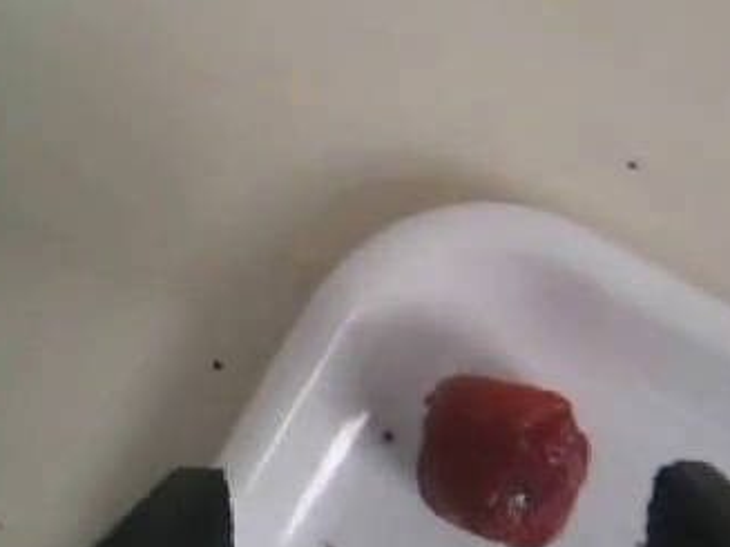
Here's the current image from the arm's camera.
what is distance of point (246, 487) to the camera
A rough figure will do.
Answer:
17 centimeters
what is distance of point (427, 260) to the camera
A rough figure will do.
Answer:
17 centimeters
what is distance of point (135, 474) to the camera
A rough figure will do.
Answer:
18 centimeters
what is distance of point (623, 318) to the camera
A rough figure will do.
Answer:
16 centimeters
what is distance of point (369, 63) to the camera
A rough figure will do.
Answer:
18 centimeters
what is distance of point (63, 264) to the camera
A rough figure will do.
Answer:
19 centimeters
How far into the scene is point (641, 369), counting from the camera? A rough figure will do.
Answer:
17 centimeters
